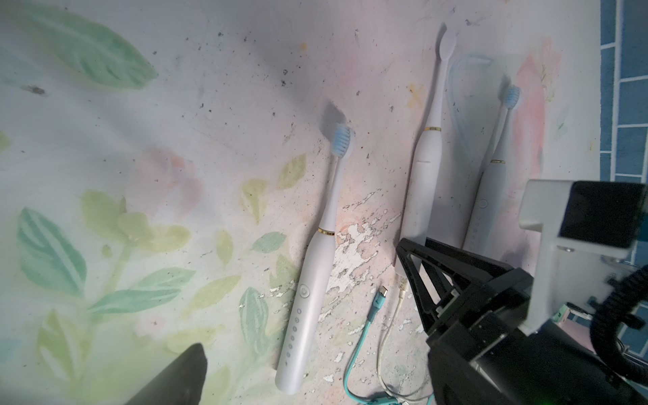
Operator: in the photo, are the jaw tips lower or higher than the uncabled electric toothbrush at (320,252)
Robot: Lower
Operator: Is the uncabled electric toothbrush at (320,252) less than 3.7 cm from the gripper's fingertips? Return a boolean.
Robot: False
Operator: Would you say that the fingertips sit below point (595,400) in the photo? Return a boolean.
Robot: False
